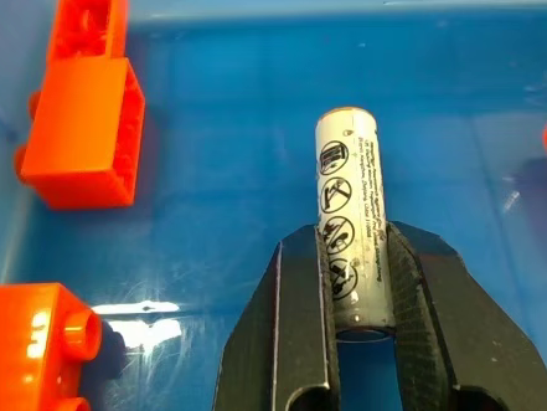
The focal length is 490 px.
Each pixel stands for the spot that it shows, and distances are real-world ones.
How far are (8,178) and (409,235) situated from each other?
0.09m

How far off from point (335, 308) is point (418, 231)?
0.071ft

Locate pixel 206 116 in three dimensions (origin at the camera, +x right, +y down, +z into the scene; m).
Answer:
(-0.018, -0.024, 0.134)

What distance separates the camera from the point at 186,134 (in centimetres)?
13.1

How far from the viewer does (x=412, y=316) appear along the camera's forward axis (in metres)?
0.07

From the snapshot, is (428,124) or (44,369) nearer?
(44,369)

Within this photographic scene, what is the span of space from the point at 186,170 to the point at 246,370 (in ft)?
0.23

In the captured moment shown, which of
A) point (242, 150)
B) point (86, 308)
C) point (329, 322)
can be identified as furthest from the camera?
point (242, 150)

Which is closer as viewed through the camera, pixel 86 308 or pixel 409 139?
pixel 86 308

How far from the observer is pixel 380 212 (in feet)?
0.33

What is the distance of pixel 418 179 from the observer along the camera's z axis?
0.12m

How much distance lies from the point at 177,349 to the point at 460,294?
2.42 inches

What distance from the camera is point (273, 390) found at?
0.201ft

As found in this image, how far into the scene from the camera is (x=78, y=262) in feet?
0.38

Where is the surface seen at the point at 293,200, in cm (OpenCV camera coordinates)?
(0.5, -0.1, 12.2)

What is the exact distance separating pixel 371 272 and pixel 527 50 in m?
0.10

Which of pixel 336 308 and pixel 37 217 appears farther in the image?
pixel 37 217

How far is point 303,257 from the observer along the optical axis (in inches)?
3.41

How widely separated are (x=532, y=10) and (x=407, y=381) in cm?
12.9

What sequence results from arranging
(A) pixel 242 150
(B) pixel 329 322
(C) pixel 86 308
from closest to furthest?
(B) pixel 329 322
(C) pixel 86 308
(A) pixel 242 150

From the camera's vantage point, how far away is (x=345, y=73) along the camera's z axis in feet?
0.46

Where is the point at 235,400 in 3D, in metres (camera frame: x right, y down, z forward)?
(-0.005, 0.025, 0.061)

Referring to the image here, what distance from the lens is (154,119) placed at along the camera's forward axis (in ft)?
0.44
